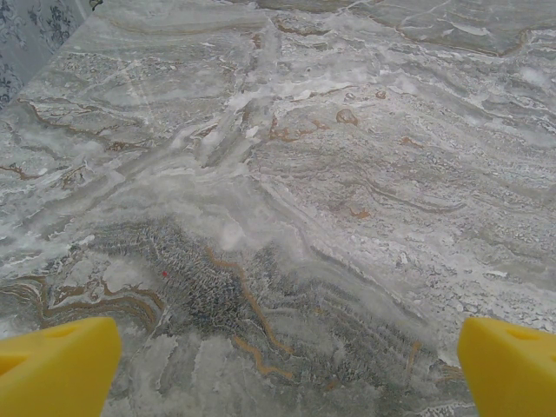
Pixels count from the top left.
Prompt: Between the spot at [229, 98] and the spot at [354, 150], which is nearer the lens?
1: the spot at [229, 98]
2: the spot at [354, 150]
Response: 2: the spot at [354, 150]

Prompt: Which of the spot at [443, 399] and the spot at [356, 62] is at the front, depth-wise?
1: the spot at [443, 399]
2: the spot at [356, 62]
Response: 1: the spot at [443, 399]

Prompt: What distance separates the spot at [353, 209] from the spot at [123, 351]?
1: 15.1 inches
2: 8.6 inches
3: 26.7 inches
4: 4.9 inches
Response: 4: 4.9 inches

